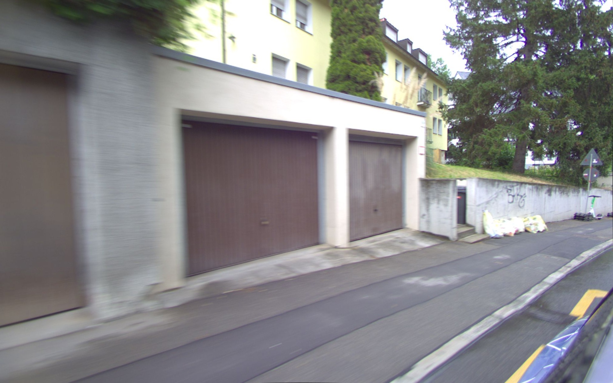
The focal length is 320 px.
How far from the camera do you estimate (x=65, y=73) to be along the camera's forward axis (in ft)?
10.3

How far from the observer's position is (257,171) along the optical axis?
518cm

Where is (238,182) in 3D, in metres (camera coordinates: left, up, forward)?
(0.99, 0.08, 4.94)

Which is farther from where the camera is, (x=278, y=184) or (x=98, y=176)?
(x=278, y=184)

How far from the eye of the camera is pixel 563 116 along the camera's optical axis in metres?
17.2

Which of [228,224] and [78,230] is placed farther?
[228,224]

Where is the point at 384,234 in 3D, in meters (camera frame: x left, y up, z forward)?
(-1.96, -1.07, 7.54)

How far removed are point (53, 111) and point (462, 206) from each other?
9.31 metres

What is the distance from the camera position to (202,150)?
14.9ft

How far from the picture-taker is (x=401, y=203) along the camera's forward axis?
27.1ft

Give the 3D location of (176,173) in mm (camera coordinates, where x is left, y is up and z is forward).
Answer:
(1701, 182, 4293)

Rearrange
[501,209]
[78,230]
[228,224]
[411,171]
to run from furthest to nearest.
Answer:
1. [501,209]
2. [411,171]
3. [228,224]
4. [78,230]

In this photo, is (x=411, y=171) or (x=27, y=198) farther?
(x=411, y=171)

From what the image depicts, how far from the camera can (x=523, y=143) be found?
67.1ft

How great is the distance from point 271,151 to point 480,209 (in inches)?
257

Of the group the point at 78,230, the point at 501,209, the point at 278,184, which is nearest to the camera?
the point at 78,230

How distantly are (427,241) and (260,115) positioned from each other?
4.92m

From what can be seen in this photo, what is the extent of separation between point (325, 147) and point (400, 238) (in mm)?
2813

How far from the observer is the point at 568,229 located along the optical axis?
35.6ft

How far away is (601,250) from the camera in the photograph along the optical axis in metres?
7.57

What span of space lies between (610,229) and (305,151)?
41.5 feet

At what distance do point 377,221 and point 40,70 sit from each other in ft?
21.2

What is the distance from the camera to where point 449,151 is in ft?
116
